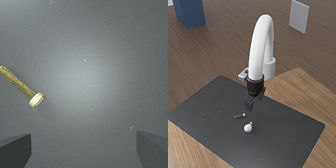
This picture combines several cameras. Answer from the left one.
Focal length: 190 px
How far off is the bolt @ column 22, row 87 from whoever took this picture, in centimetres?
17.9 centimetres.

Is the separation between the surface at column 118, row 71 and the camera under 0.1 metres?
No.

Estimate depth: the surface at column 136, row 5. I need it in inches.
7.2 inches.

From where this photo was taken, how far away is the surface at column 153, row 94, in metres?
0.183 metres.

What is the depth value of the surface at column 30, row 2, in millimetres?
188 millimetres.

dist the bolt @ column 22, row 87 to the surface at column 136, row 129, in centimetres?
11.8 centimetres.

